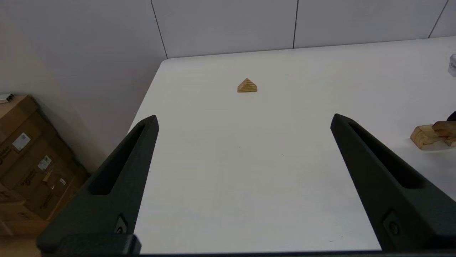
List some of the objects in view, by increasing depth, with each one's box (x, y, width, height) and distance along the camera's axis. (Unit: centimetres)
- wooden block: [410, 125, 35, 24]; 38.2 cm
- wooden triangle block: [237, 78, 21, 14]; 55.4 cm
- brown cardboard box: [0, 96, 37, 47]; 84.2 cm
- brown cardboard box: [0, 125, 56, 77]; 87.2 cm
- brown cardboard box: [0, 112, 47, 65]; 89.7 cm
- brown cardboard box: [0, 201, 41, 21]; 92.6 cm
- brown cardboard box: [5, 220, 45, 16]; 102.1 cm
- brown cardboard box: [2, 137, 71, 62]; 103.0 cm

